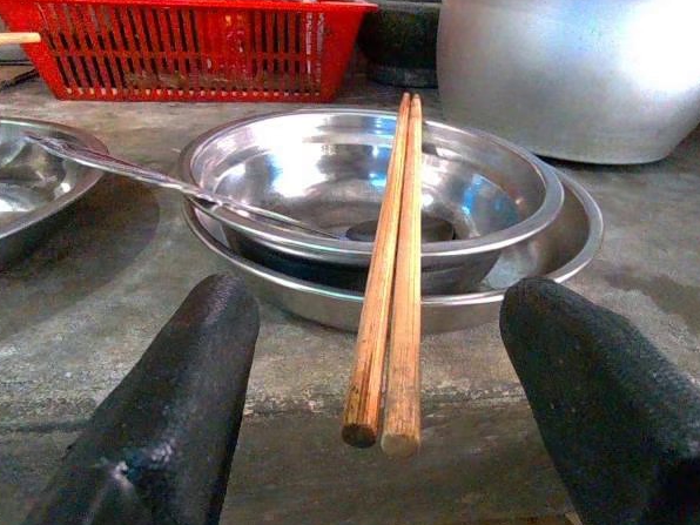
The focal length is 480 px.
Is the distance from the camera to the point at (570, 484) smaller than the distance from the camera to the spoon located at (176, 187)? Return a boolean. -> true
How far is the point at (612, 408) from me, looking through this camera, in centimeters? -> Estimated at 6.8 centimeters.
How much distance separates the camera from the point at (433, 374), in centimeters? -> That's 15.8 centimeters.
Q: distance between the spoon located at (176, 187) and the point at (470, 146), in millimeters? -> Just about 145 millimeters.
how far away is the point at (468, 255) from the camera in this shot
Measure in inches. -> Close to 5.4 inches.
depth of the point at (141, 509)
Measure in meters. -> Maybe 0.053 meters.
